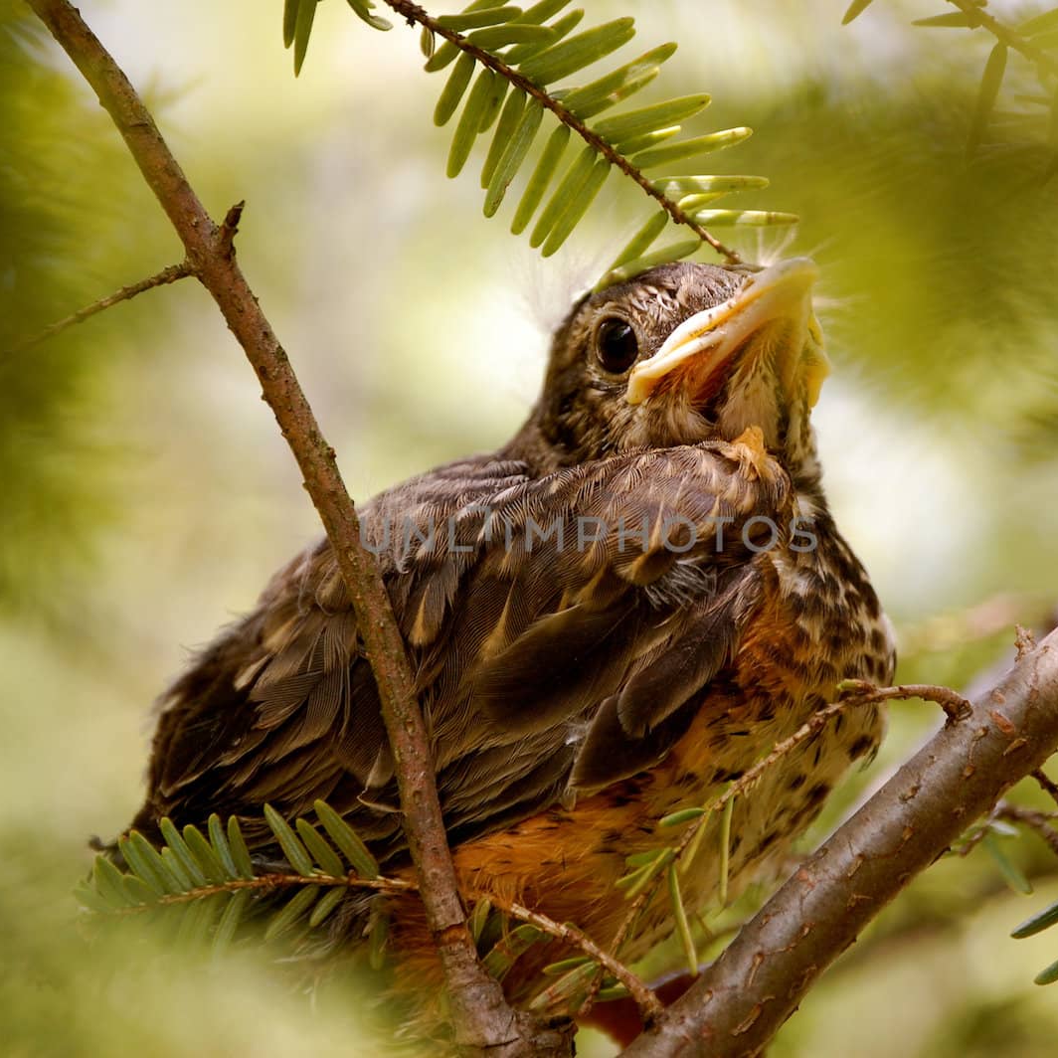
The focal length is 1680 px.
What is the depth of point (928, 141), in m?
0.255
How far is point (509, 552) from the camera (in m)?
0.290
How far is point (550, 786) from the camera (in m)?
0.267
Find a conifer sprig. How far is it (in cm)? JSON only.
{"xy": [305, 891], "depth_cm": 24.4}
